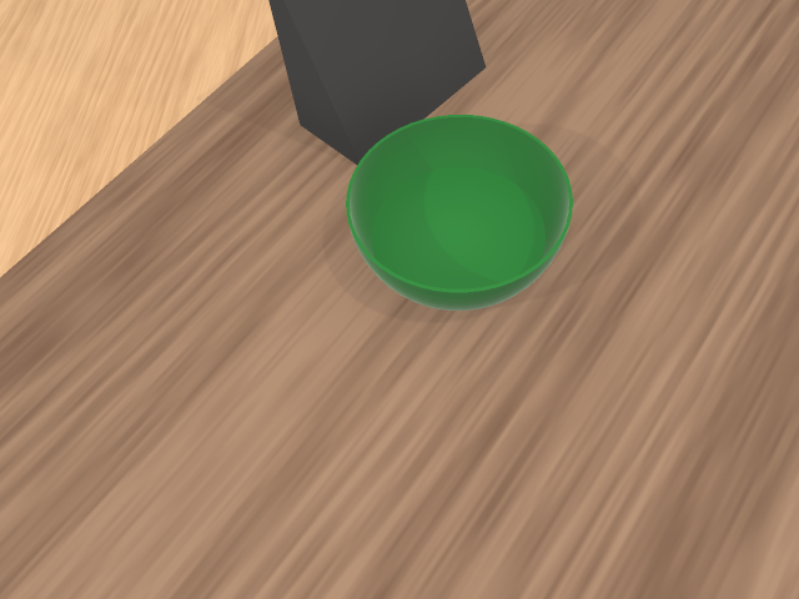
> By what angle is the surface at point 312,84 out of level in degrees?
90 deg
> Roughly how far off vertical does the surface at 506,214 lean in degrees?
90 deg
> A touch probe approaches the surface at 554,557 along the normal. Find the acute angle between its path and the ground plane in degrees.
90 deg
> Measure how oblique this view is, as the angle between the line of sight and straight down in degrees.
31 deg
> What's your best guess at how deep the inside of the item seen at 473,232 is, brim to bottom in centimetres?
2.5 centimeters
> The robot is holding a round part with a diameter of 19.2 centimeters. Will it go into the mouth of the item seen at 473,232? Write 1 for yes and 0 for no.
0
